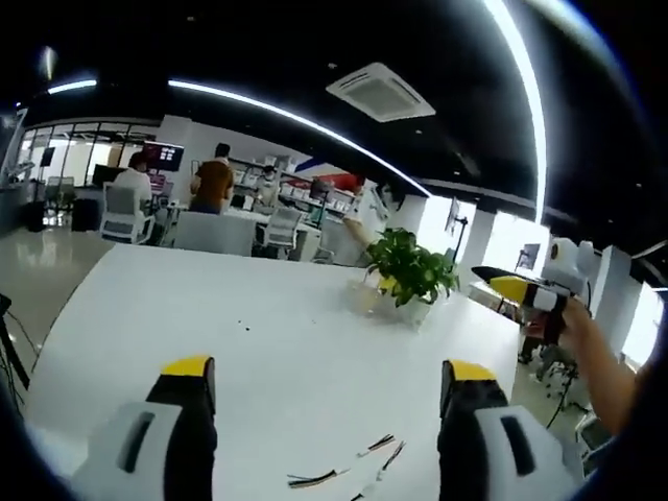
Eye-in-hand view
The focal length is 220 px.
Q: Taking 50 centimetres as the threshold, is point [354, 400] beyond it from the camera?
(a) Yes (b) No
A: (b) No
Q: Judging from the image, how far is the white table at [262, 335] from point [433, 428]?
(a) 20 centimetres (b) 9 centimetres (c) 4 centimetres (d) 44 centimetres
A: (d) 44 centimetres
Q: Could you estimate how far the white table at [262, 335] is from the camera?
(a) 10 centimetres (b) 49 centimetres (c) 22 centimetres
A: (b) 49 centimetres
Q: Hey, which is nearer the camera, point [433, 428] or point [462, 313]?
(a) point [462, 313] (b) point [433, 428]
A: (b) point [433, 428]
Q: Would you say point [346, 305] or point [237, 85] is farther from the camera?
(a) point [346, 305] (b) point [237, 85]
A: (b) point [237, 85]
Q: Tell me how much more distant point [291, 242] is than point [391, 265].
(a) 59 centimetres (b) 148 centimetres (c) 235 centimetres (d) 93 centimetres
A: (c) 235 centimetres
